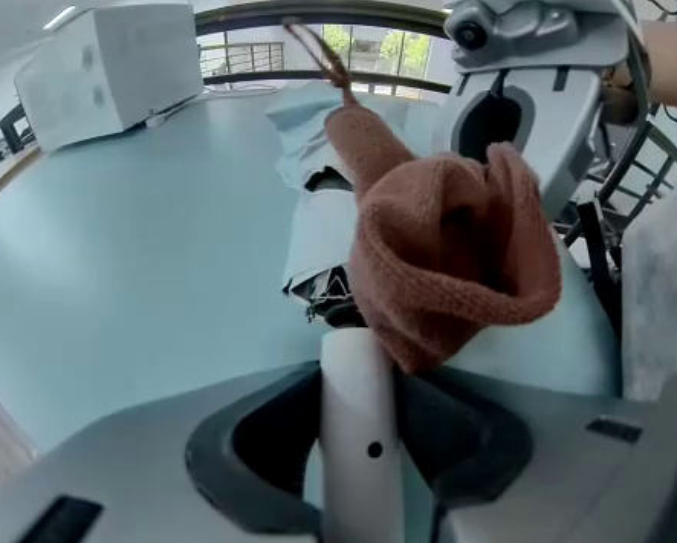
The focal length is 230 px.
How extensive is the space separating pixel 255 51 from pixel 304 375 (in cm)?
615.7

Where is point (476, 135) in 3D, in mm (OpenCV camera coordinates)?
(79, -78, 106)

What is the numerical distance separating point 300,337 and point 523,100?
0.549 feet

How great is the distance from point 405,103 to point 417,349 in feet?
2.133

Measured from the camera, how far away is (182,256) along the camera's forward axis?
16.0cm

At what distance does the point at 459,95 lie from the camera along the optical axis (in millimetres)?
111

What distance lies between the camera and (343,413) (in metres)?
0.083

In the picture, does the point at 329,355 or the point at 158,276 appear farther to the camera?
the point at 158,276

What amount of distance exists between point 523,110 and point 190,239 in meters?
0.233

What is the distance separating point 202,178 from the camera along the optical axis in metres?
0.227

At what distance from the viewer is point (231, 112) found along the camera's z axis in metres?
0.387

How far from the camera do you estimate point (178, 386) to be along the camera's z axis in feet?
0.348

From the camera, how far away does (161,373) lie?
10.9 centimetres

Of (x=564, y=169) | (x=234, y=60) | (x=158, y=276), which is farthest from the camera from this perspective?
(x=234, y=60)

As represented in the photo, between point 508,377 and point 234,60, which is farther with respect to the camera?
point 234,60

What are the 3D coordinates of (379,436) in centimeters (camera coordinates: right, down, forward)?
(1.5, 6.4, 7.9)

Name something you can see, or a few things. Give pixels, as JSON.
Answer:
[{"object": "white box", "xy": [112, 66]}]

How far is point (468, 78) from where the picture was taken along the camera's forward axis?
3.99 inches
